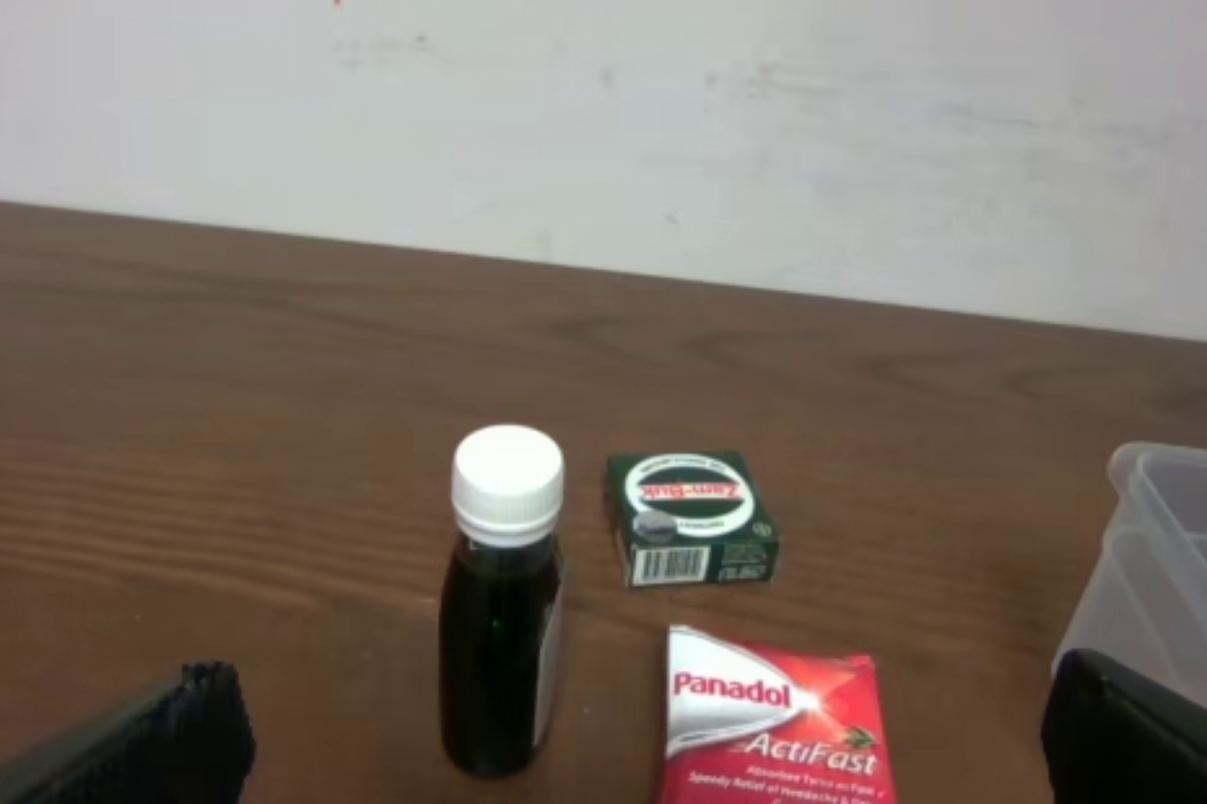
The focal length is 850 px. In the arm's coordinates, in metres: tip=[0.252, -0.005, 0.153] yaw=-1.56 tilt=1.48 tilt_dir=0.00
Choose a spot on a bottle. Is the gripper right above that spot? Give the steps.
Bottle: pixel (502, 592)
Where the gripper would land: below the picture
Error right in the picture ~ -0.022 m
Error up in the picture ~ 0.104 m
Picture right, in the arm's axes = (cos(yaw), sin(yaw)) = (cos(-1.56), sin(-1.56)) = (0.011, -1.000)
Picture up, in the arm's axes = (-sin(yaw), cos(yaw)) = (1.000, 0.011)
Move = error right * picture right + error up * picture up = -0.022 * (0.011, -1.000) + 0.104 * (1.000, 0.011) = (0.104, 0.023) m
Goal = tip + move = (0.252, -0.005) + (0.104, 0.023) = (0.356, 0.018) m
Length of the move = sqrt(0.104**2 + 0.023**2) = 0.107 m
Lined up (within 0.02 m)? 0.107 >= 0.02, so no
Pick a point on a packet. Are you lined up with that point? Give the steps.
Packet: pixel (780, 797)
Where the gripper would land: below the picture
Error right in the picture ~ 0.062 m
Error up in the picture ~ 0.078 m
Picture right, in the arm's axes = (cos(yaw), sin(yaw)) = (cos(-1.56), sin(-1.56)) = (0.011, -1.000)
Picture up, in the arm's axes = (-sin(yaw), cos(yaw)) = (1.000, 0.011)
Move = error right * picture right + error up * picture up = 0.062 * (0.011, -1.000) + 0.078 * (1.000, 0.011) = (0.079, -0.061) m
Goal = tip + move = (0.252, -0.005) + (0.079, -0.061) = (0.331, -0.066) m
Length of the move = sqrt(0.079**2 + (-0.061)**2) = 0.100 m
Lined up (within 0.02 m)? 0.100 >= 0.02, so no
